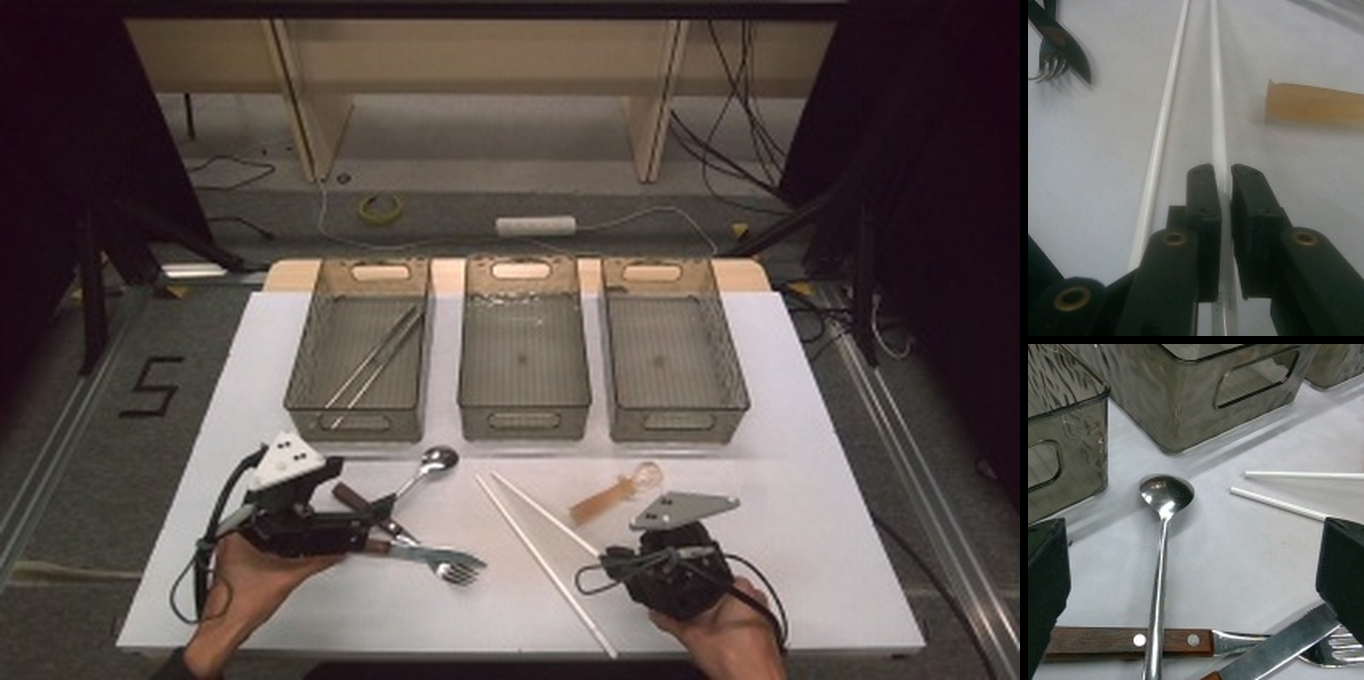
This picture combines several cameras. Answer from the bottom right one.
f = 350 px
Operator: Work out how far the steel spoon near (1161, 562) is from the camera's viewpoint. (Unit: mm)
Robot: The depth is 195 mm.
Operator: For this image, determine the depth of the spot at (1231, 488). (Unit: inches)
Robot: The depth is 10 in.
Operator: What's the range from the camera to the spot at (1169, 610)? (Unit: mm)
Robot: 190 mm, roughly.
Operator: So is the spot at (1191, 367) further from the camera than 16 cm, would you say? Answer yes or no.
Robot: yes
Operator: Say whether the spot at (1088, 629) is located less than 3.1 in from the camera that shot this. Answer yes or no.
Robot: no
